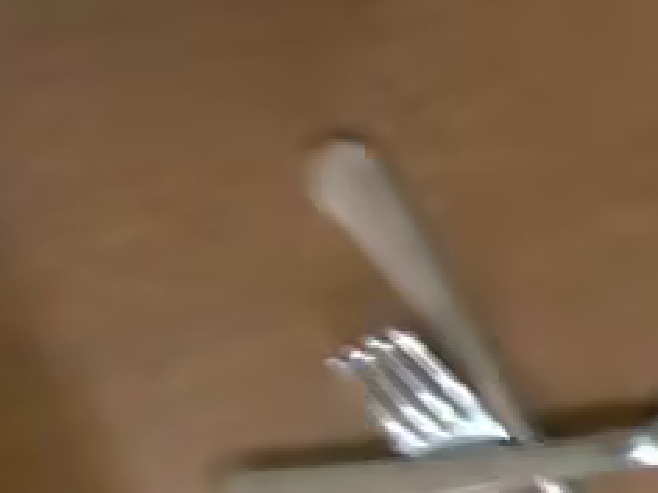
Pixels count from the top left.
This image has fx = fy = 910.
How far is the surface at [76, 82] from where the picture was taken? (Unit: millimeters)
270
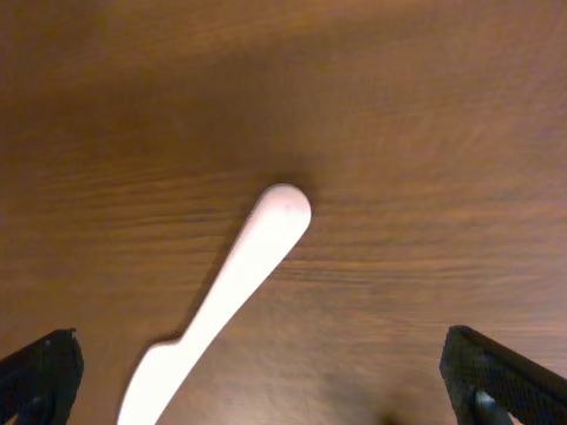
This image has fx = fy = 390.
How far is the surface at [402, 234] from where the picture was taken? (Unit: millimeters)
146
